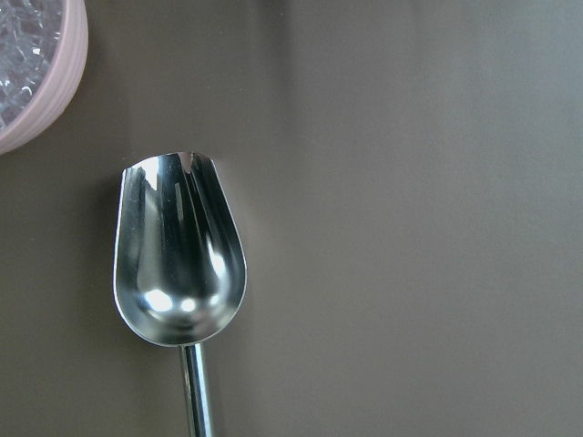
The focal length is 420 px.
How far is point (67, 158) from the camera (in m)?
0.339
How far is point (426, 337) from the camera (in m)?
0.350
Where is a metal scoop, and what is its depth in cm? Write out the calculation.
Location: (178, 269)
Edge pixels: (115, 294), (243, 294)
Size in pixels = 243 − 115 = 128 px
Physical size ≈ 9.3 cm
Distance from the camera = focal length × physical size ÷ size in pixels = 420 × 9.3 ÷ 128 = 30.5 cm
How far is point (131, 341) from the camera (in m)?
0.346
